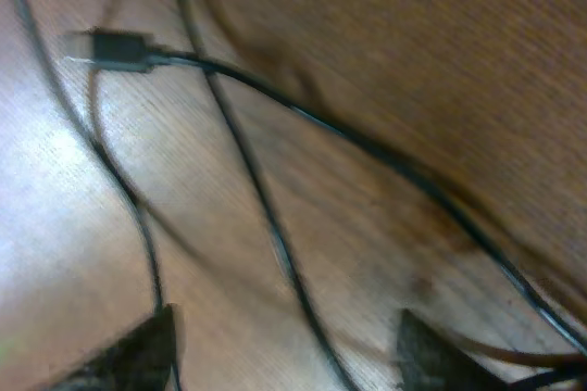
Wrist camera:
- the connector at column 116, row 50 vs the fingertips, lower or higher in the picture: Higher
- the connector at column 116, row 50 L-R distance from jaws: Left: 6 cm
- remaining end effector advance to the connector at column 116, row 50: 6 cm
